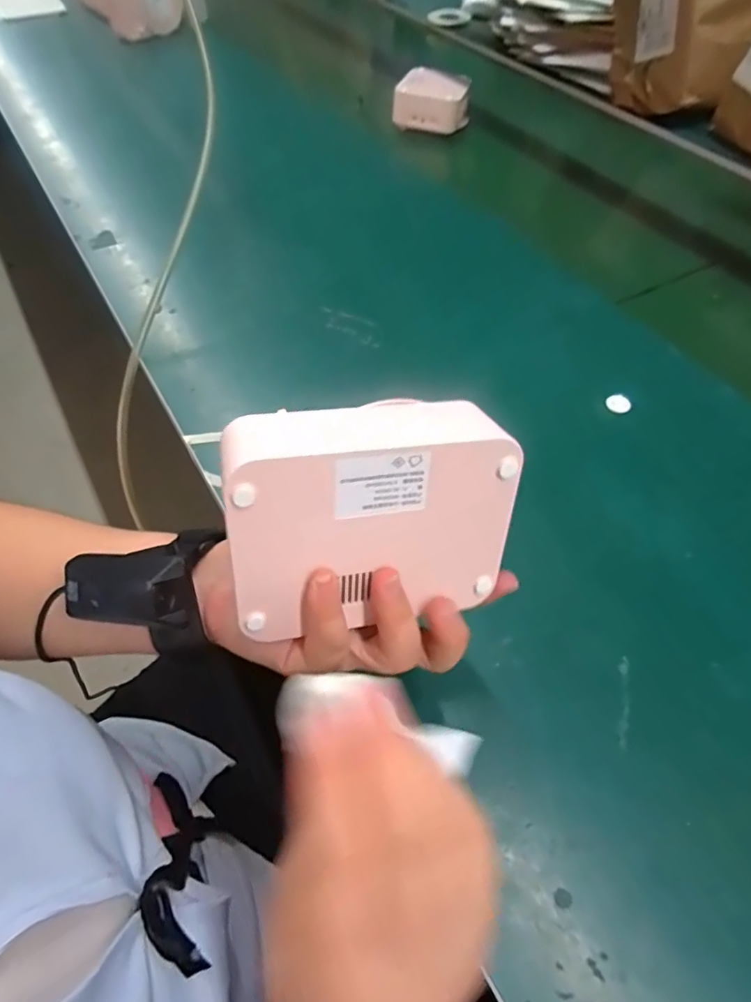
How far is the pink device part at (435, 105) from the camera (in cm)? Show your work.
Opposite edges: (392, 101), (468, 101)
Real size ≈ 11.6 cm
Size in the image = 468 − 392 = 76 px
Focal length ≈ 550 px
Distance from the camera = focal length × real size / size in the image = 550 × 11.6 / 76 = 83.9 cm
